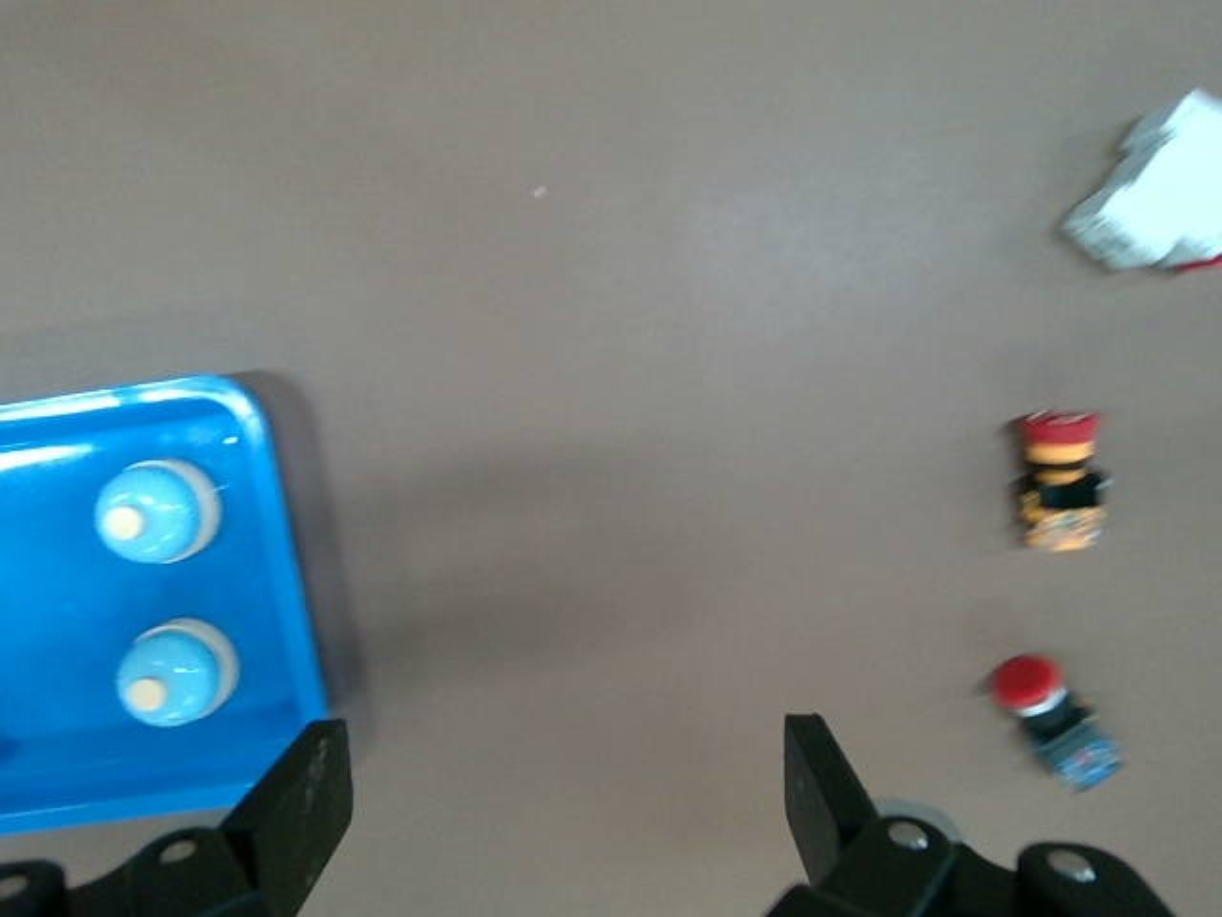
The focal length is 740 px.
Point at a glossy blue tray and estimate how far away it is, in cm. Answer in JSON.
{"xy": [79, 763], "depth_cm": 48.5}
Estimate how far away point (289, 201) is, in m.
0.434
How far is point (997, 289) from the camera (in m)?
0.428
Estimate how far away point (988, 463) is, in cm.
44.1
